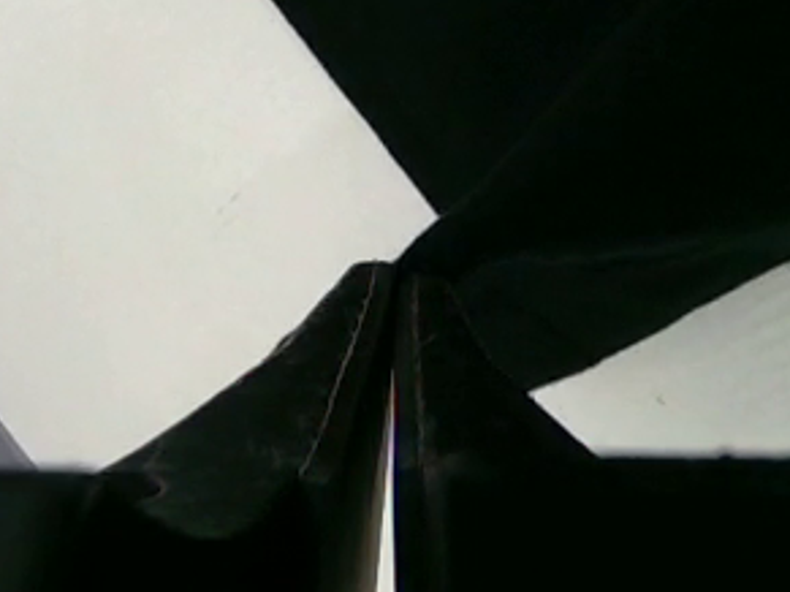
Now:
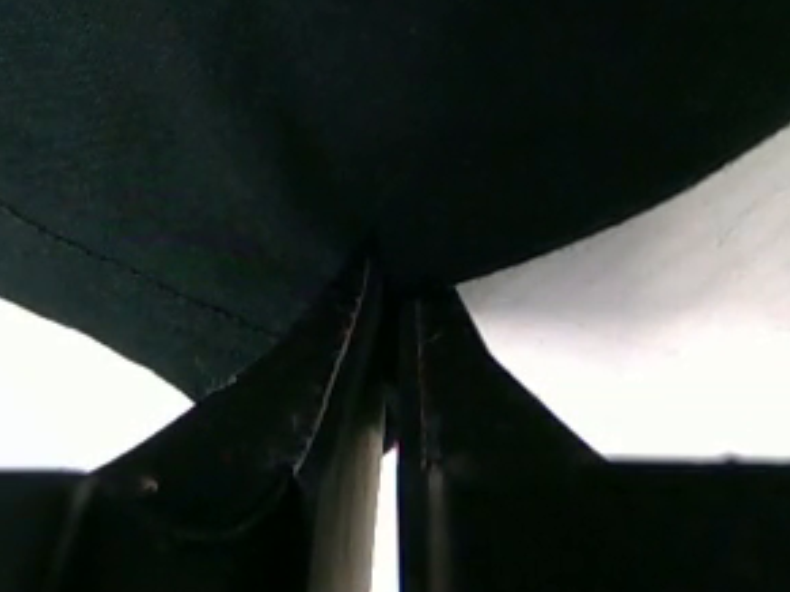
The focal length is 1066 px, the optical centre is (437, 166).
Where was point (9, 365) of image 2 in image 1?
[286, 205]
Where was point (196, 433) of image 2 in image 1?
on the gripper
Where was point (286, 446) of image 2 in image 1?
on the gripper
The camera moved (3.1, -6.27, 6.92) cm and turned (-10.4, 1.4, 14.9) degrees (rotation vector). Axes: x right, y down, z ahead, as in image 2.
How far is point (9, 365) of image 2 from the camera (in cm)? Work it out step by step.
Match in image 1: (286, 205)
Lens distortion: small
Without the rotation = (286, 205) rotated by (10.4, -1.4, -14.9) degrees = (249, 54)
Shift in y = 54 − 365 = -311 px
Pixels from centre = 54 − 166 = -112 px
Depth = (focal length × move down − pixels from centre × move ahead) ÷ shift = (1066 × (-6.27) − (-112) × 6.92) ÷ (-311) = (-6683.82 − (-775.04)) ÷ (-311) = -5908.78 ÷ (-311) = 19.0 cm
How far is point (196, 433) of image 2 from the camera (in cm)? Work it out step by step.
Match in image 1: it moves with the camera, so can't triangulate
Estimated depth ≈ 8.7 cm
